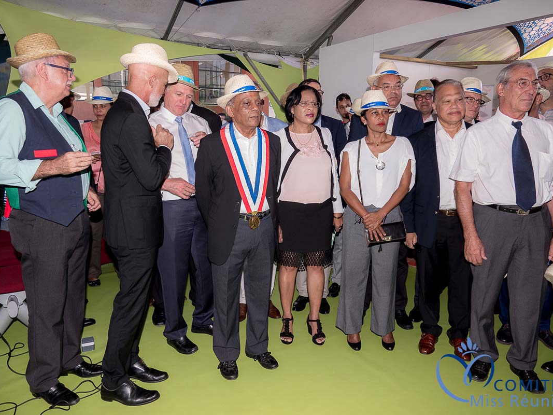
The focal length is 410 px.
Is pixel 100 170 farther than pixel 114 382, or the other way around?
pixel 100 170

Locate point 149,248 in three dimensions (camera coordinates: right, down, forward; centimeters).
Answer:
(-72, 23, 229)

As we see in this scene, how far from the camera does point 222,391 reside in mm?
2595

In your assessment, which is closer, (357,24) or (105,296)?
(105,296)

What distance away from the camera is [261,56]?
9168 millimetres

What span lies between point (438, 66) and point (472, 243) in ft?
13.0

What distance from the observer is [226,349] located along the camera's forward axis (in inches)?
107

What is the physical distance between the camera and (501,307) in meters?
3.50

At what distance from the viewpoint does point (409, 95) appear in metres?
4.91

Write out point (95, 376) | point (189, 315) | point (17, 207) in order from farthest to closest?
1. point (189, 315)
2. point (95, 376)
3. point (17, 207)

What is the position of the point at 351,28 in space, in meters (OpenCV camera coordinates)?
(1.59, -3.81, 8.72)

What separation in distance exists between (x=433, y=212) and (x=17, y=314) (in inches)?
123

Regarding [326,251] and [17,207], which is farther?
[326,251]

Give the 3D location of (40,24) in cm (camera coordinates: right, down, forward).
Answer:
(-287, -222, 490)

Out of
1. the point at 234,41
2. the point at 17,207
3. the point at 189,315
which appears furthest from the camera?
the point at 234,41

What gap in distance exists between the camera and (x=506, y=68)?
2.50 m

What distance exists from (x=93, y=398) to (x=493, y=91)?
6197 millimetres

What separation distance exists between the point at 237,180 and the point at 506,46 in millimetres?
10024

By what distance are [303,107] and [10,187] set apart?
74.8 inches

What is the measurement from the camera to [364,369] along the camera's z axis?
286cm

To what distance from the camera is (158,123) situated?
303 centimetres

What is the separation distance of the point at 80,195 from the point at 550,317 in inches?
146

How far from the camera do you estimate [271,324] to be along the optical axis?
140 inches
